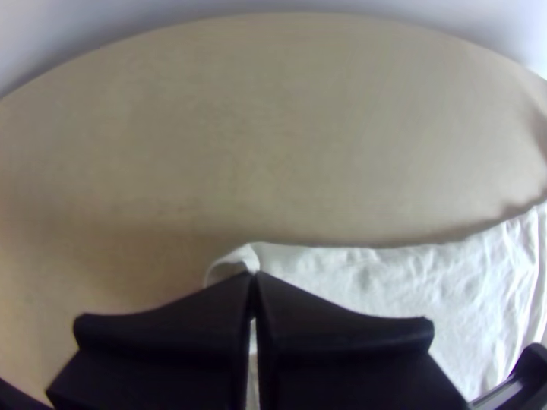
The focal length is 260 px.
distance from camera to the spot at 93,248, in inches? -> The depth is 5.1 inches.
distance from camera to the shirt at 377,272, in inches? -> The depth is 5.6 inches.
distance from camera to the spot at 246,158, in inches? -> The depth is 5.8 inches.
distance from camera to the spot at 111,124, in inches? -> The depth is 5.6 inches.
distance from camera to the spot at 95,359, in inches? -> The depth is 1.3 inches.
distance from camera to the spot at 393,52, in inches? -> The depth is 6.8 inches.
